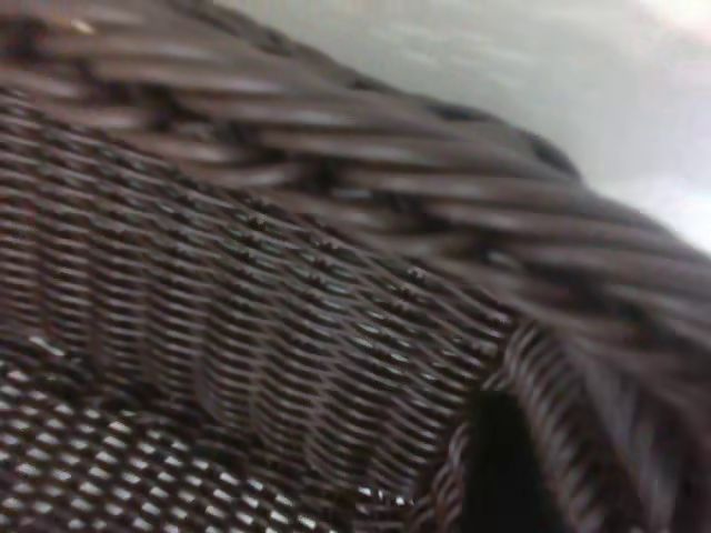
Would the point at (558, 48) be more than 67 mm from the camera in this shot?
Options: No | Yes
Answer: Yes
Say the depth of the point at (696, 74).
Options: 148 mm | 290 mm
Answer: 148 mm
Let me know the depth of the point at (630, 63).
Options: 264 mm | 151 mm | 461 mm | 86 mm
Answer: 151 mm
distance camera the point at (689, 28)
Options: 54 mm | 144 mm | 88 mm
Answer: 144 mm
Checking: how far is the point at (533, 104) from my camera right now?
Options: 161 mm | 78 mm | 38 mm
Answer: 161 mm
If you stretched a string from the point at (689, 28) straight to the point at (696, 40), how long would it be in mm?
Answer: 3 mm
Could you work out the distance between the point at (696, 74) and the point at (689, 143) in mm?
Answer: 17 mm
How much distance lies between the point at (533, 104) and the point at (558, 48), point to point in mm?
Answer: 13 mm
